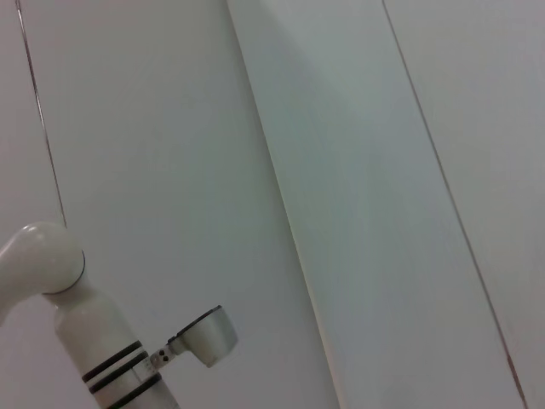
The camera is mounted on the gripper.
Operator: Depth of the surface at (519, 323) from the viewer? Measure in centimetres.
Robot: about 52.0 centimeters
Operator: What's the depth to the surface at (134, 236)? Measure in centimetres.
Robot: about 83.6 centimeters
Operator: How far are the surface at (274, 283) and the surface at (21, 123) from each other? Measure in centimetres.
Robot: about 48.0 centimeters
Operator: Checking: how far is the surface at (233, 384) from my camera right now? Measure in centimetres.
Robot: about 83.3 centimeters
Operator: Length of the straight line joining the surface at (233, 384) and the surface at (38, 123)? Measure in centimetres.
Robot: about 52.1 centimeters
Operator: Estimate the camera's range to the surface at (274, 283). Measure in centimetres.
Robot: about 88.0 centimeters
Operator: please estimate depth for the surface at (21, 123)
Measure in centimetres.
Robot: about 82.2 centimeters
